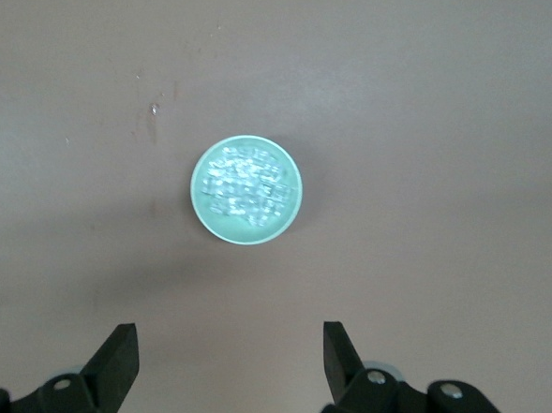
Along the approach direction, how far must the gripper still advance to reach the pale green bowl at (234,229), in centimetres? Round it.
31 cm

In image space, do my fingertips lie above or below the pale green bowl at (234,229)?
below

